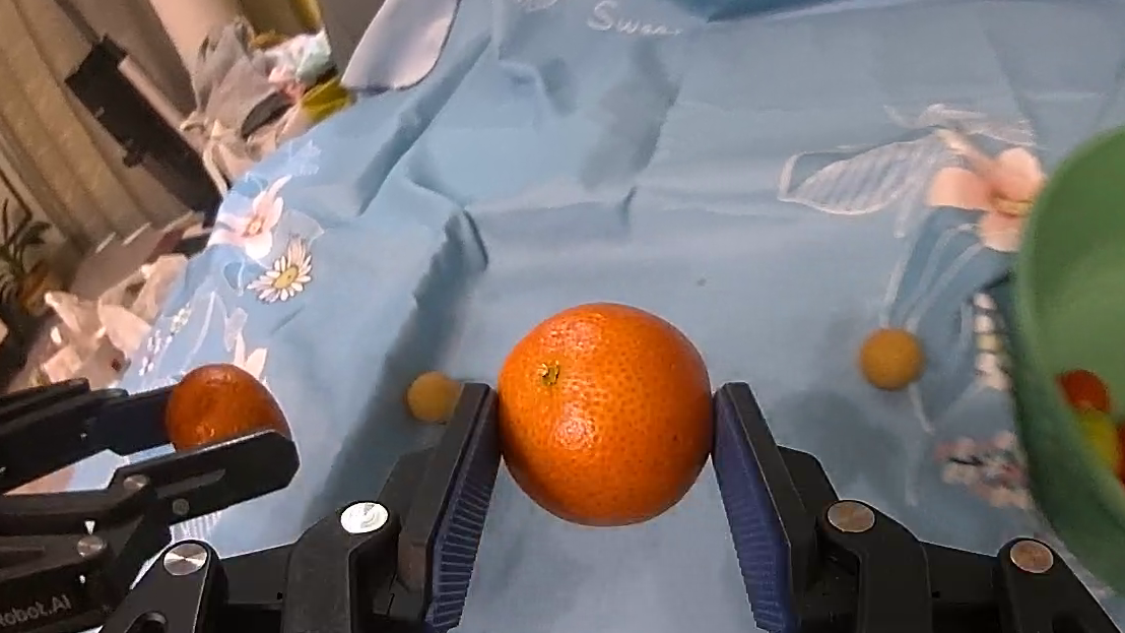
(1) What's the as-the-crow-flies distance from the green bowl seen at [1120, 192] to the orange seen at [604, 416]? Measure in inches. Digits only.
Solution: 9.5
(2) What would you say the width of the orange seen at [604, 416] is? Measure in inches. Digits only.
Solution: 1.6
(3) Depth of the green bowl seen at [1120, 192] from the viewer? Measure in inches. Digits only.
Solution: 7.8
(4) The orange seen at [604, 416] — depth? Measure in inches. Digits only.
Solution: 4.1
